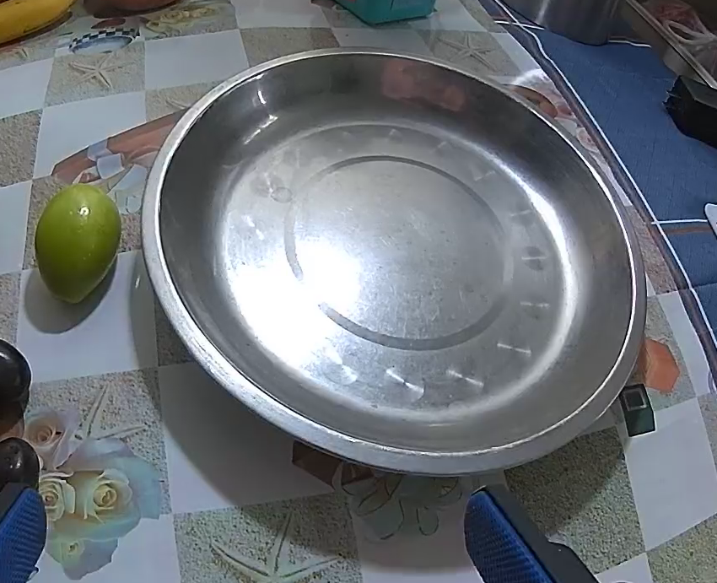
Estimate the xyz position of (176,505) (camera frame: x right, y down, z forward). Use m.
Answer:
(-0.067, 0.081, 0.174)

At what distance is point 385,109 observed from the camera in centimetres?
29.6

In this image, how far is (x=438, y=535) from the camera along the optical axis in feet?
0.607

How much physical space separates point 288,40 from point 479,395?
0.266 m

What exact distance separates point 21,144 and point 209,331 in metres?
0.188

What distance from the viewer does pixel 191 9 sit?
1.133 feet

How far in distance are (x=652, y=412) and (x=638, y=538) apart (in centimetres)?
6.3

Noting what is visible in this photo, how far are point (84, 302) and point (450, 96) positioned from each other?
232 mm

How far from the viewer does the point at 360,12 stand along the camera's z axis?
356 millimetres

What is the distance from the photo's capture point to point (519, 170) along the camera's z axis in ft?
0.951

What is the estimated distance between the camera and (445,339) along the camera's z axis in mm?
231

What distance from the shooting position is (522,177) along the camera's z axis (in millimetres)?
288

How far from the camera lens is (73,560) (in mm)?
153

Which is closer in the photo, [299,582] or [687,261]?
[299,582]

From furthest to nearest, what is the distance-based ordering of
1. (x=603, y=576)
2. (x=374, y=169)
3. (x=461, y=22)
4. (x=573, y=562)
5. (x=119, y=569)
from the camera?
(x=461, y=22) > (x=374, y=169) > (x=603, y=576) > (x=119, y=569) > (x=573, y=562)

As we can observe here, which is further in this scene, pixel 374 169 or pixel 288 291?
pixel 374 169

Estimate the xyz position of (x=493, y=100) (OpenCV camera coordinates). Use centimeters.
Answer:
(8.4, -11.3, 28.7)

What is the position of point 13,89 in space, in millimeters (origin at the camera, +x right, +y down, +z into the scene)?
(-225, -147, 276)

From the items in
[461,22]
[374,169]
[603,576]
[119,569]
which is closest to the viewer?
[119,569]

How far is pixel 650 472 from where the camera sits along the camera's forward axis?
21.3cm

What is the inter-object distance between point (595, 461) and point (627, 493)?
0.024 metres

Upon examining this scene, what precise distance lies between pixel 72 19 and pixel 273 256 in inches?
11.59

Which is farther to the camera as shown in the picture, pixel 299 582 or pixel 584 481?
pixel 584 481
